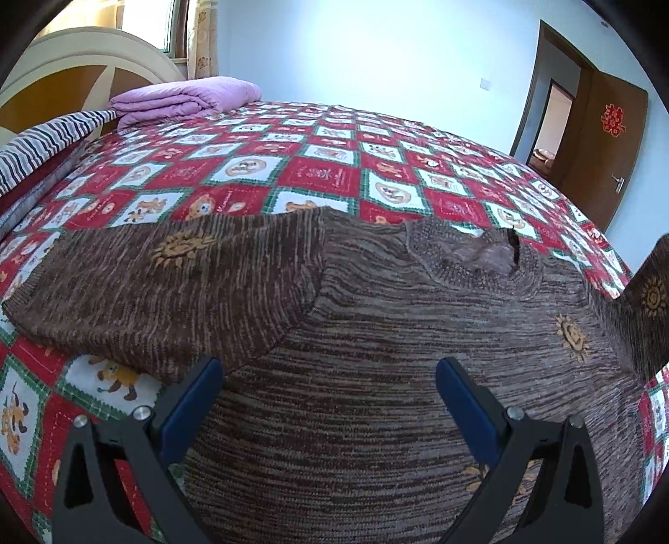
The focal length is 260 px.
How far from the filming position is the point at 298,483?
8.8 centimetres

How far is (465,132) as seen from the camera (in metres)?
1.60

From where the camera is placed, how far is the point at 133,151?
15.20 inches

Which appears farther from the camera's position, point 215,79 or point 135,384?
point 215,79

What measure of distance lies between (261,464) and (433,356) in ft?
0.38

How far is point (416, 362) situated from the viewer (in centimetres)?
13.9

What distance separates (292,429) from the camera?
106 millimetres

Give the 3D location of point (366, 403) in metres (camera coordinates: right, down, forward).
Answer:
(0.020, 0.060, 0.119)

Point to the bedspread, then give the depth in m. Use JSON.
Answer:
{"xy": [318, 168], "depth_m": 0.321}

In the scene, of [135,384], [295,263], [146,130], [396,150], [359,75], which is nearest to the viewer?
[135,384]

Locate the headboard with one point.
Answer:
(84, 55)

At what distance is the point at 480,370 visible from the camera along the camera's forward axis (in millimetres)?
138

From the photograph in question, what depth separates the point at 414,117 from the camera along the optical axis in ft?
5.15

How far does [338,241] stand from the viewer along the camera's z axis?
0.19 m

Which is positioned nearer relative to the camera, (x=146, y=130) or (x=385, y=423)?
(x=385, y=423)

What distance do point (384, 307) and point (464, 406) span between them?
0.306 ft

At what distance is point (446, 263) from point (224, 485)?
9.06 inches

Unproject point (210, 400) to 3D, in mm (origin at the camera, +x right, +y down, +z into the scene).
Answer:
(-48, 47, 90)

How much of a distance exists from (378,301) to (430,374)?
0.06 m
